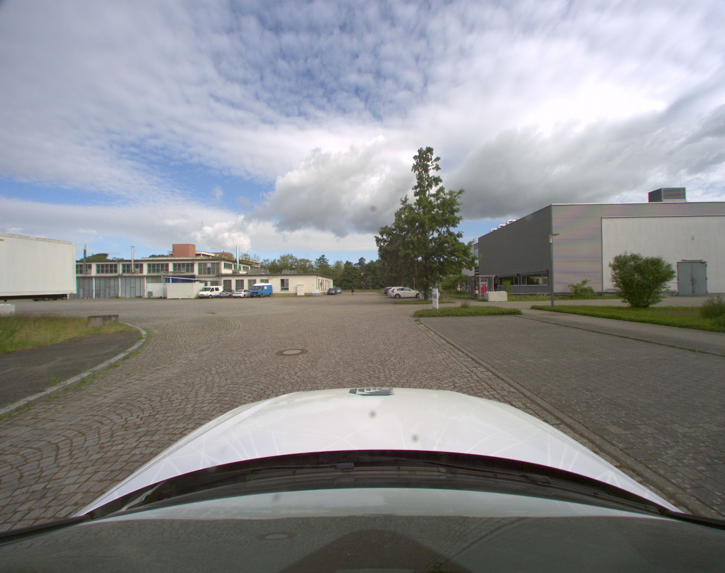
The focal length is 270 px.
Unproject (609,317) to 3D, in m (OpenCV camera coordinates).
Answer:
(9.59, 1.30, 10.76)

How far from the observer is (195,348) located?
7256 mm

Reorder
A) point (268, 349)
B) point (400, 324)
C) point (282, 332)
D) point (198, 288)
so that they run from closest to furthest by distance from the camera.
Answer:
point (268, 349), point (282, 332), point (400, 324), point (198, 288)

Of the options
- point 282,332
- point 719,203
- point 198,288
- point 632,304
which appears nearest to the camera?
point 282,332

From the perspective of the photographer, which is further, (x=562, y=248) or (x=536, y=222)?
(x=536, y=222)

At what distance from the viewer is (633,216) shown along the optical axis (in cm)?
2489

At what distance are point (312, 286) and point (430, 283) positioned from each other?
32816mm

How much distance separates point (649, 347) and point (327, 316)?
11788 mm

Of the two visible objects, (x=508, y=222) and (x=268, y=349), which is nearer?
(x=268, y=349)

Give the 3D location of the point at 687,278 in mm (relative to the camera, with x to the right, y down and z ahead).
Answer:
(29330, -559, 24834)

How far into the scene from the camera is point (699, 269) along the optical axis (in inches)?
978

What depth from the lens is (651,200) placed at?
89.5 feet

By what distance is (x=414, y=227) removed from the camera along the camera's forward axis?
22.2 metres

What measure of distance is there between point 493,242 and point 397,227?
67.0 feet

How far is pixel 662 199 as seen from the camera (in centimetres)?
2618

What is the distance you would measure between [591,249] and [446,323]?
23.3 meters

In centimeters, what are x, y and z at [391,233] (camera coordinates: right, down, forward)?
(214, -449, 2412)

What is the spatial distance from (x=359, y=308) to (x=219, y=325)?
31.4 feet

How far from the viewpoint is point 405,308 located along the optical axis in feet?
60.8

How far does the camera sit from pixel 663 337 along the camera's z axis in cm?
683

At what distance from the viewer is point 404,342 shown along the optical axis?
7375mm

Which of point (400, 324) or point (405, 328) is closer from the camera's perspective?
point (405, 328)

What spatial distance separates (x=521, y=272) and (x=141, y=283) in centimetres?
6533
